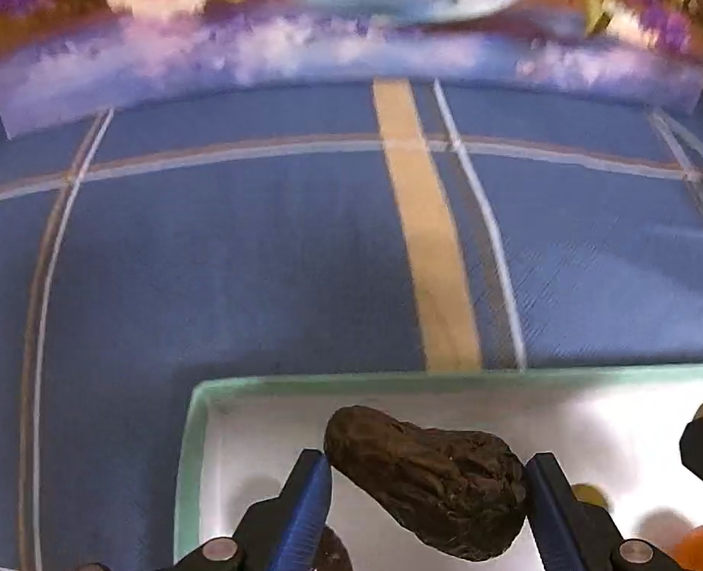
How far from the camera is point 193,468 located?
0.504 feet

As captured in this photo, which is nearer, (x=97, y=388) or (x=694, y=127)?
(x=97, y=388)

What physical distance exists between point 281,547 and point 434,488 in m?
0.04

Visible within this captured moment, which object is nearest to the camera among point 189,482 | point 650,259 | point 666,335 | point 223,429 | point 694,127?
point 189,482

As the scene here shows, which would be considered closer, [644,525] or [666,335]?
[644,525]

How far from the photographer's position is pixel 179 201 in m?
0.24

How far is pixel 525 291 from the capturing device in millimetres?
215

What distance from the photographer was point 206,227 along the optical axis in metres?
0.23

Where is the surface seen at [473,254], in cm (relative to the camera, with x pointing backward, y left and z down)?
(-22.4, -6.0, -1.6)

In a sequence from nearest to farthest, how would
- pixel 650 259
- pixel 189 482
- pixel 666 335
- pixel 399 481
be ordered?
pixel 399 481 → pixel 189 482 → pixel 666 335 → pixel 650 259

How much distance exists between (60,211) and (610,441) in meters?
0.32

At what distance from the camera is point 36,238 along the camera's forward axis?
229 millimetres

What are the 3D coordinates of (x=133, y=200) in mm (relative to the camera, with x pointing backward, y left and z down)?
(-242, 125, -50)

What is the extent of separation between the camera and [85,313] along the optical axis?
20.6cm

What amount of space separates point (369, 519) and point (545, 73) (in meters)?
0.32

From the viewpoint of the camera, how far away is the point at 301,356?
7.74 inches

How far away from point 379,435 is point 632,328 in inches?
7.03

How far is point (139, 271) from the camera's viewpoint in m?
0.22

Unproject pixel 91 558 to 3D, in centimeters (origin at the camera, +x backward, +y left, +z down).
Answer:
(-15.1, 11.7, 11.0)

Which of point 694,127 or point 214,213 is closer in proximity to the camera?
point 214,213

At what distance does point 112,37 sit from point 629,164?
36.6 cm

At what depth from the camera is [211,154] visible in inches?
10.27

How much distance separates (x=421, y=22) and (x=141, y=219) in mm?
213
